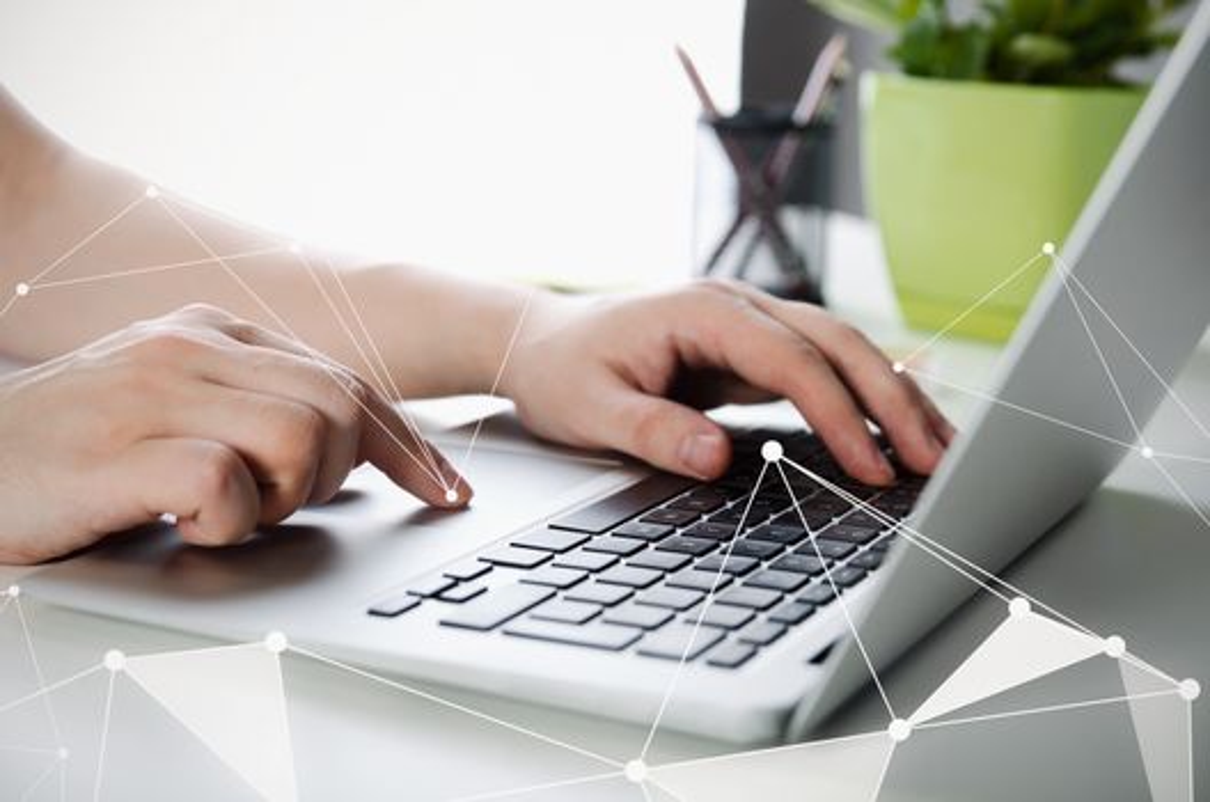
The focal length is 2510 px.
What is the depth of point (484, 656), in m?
0.701
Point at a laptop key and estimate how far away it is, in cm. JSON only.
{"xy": [624, 505], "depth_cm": 86.0}
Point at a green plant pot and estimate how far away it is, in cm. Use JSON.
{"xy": [979, 189], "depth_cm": 125.7}
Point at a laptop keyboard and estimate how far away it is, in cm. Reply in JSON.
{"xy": [677, 564], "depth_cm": 77.7}
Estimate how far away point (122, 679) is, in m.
0.719
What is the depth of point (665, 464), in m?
0.919
